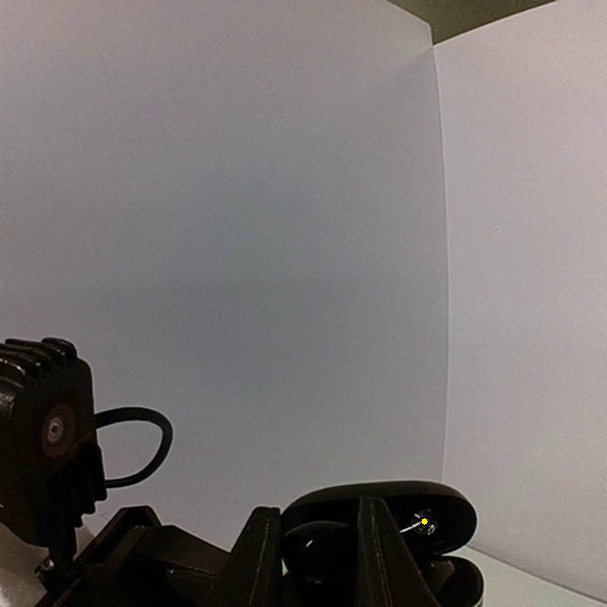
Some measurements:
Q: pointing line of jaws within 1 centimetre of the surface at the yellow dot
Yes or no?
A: no
